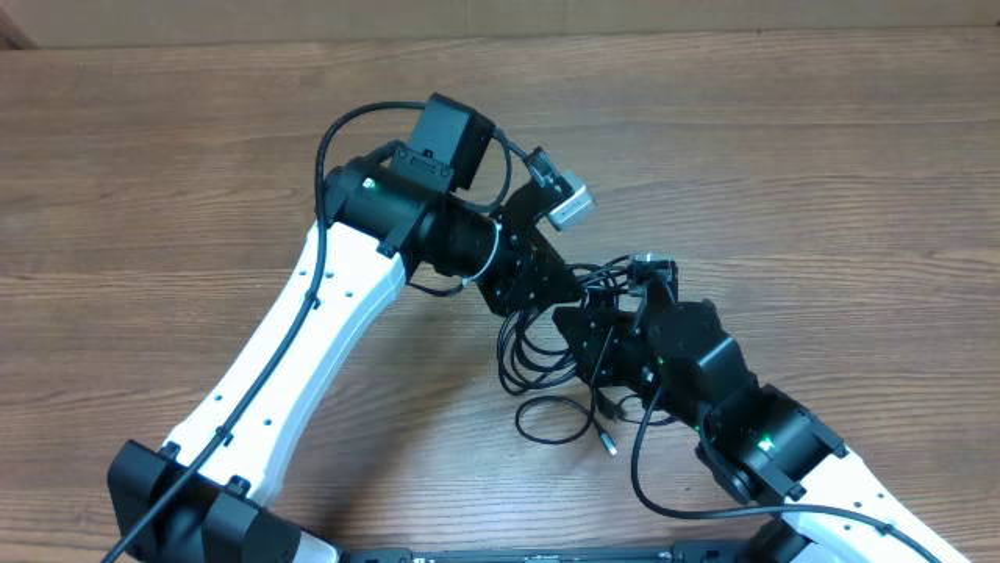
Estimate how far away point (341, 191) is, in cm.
48.4
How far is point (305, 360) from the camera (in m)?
0.435
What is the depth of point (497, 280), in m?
0.607
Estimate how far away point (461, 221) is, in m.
0.578
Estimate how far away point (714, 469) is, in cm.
55.7
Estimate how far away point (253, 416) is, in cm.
41.7
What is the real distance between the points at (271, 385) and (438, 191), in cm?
16.9
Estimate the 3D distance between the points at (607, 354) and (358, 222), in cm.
27.9
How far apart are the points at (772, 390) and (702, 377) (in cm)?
8.2
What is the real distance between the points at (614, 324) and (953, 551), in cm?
29.6
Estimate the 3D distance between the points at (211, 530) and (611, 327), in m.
0.370
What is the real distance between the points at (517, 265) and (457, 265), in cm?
5.0
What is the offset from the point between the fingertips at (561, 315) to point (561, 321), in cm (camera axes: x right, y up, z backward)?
-0.1, -0.6, 1.0
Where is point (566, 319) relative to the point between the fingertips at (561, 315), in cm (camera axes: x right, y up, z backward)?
0.4, -0.4, 1.4
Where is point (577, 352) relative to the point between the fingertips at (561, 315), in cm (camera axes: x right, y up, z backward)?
1.2, -3.5, 4.2
